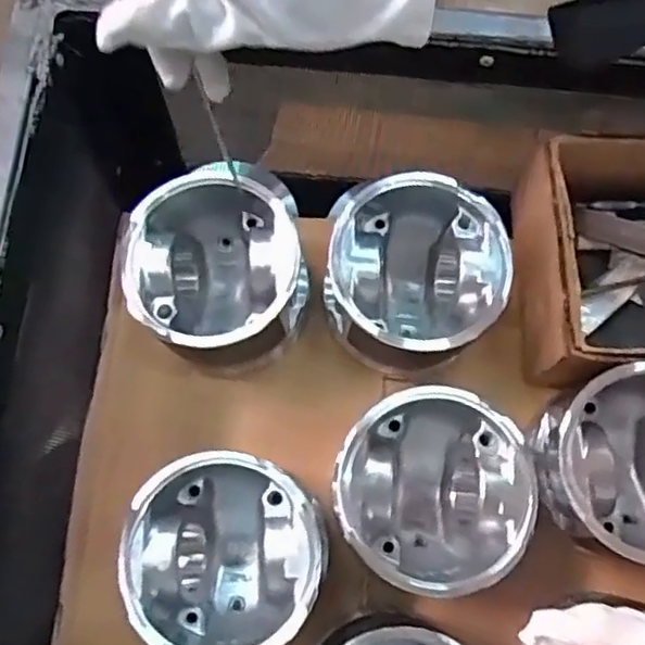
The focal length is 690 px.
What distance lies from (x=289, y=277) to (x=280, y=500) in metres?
0.132

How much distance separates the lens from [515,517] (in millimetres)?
381

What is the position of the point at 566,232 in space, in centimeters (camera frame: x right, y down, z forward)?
(15.0, -5.5, 42.3)

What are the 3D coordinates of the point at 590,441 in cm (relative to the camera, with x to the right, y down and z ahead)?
(15.9, 7.1, 41.0)

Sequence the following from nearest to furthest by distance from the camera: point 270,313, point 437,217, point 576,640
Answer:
point 576,640 → point 270,313 → point 437,217

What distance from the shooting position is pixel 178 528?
1.314 ft

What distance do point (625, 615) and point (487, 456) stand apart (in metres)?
0.106

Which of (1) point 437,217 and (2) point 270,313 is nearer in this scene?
(2) point 270,313

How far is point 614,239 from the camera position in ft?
1.561

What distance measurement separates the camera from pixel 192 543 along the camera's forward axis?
0.412m

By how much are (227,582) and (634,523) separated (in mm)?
257

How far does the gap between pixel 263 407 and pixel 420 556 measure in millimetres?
150

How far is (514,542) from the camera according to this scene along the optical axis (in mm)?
380

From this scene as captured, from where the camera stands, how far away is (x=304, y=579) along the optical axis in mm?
370

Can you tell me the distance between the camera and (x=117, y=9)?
0.271m

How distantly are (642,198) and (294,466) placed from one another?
32.4cm

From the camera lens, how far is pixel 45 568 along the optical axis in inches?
24.29

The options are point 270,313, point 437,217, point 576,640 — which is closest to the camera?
point 576,640

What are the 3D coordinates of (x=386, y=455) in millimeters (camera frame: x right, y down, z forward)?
(38, 79, 411)

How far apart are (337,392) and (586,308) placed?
0.606 ft

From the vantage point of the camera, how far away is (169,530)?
0.397m

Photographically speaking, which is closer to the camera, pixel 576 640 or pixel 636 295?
pixel 576 640

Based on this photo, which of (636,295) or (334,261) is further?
(636,295)
